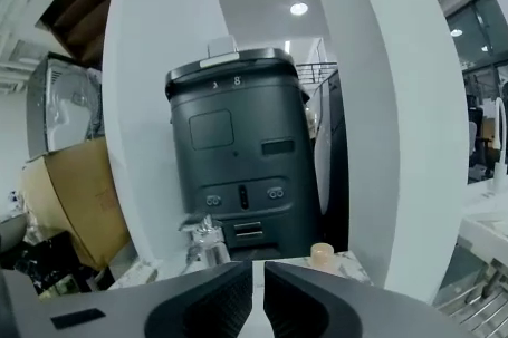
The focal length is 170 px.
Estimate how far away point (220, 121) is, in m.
0.559
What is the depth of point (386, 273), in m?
0.293
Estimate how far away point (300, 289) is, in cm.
7.3
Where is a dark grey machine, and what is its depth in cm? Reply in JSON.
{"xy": [245, 151], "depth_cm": 57.5}
